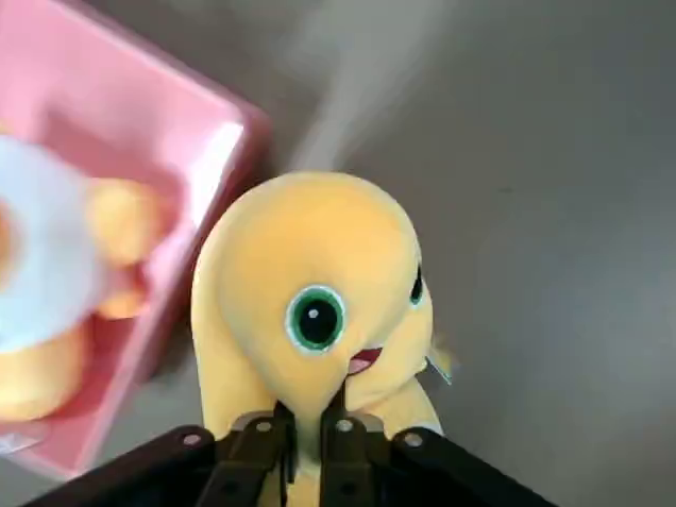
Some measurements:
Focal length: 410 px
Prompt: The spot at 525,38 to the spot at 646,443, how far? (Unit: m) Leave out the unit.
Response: 0.361

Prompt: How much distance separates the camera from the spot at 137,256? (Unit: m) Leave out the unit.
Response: 0.224

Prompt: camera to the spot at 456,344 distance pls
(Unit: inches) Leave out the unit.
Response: 13.7

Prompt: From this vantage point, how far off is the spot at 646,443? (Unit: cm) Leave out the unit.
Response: 36.4

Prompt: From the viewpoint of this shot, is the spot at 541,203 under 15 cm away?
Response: No.

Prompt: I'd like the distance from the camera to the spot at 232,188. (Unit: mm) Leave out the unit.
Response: 251

